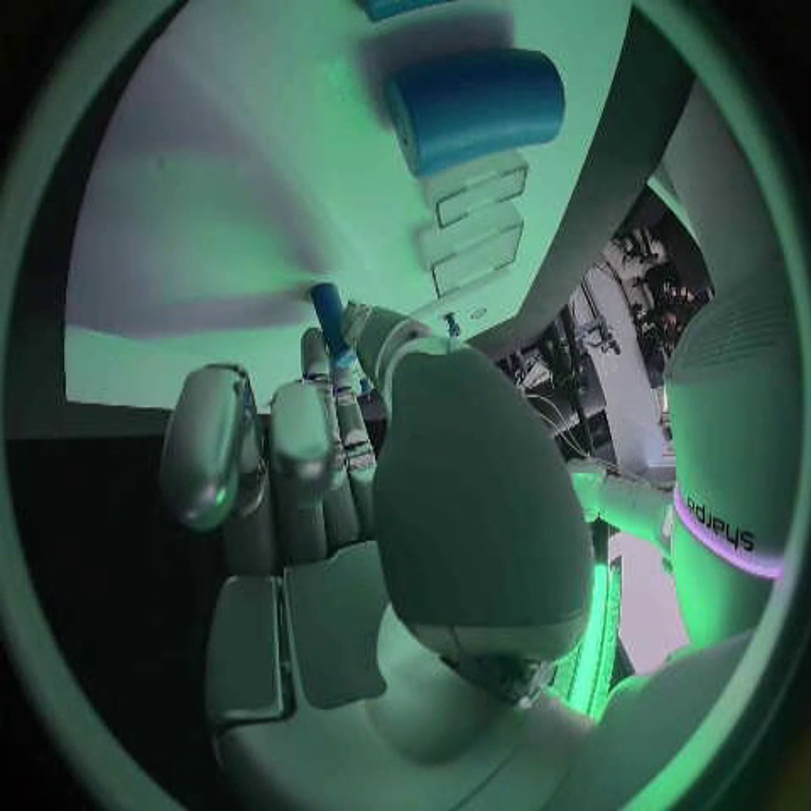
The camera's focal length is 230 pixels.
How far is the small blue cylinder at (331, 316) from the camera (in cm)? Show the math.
True size ≈ 4.0 cm
Edges: (322, 285), (346, 362)
Size in pixels = √((346 − 322)² + (362 − 285)²) = 81 px
Distance = focal length × true size / size in pixels = 230 × 4.0 / 81 = 11.4 cm
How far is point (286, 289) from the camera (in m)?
0.115
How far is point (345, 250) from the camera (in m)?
0.114
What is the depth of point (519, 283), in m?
0.235
